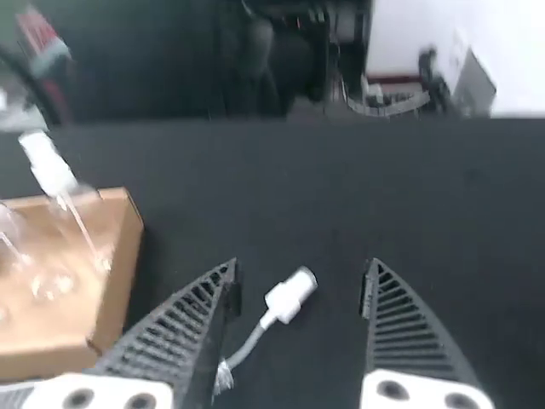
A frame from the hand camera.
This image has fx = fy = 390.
The distance between the lens and the spot at (526, 270) is 31 centimetres.
The camera depth at the spot at (102, 385) is 8 centimetres.
For the spot at (352, 336) versus the spot at (66, 14), closer to the camera is the spot at (352, 336).
Depth comparison of the spot at (137, 311) and the spot at (396, 91): the farther is the spot at (396, 91).
From the look of it, the spot at (274, 269) is 33 centimetres from the camera.
The straight-line distance between the spot at (274, 269) and the spot at (137, 311) is 12 centimetres.
distance from the spot at (352, 336) to the spot at (102, 385) is roughly 24 centimetres
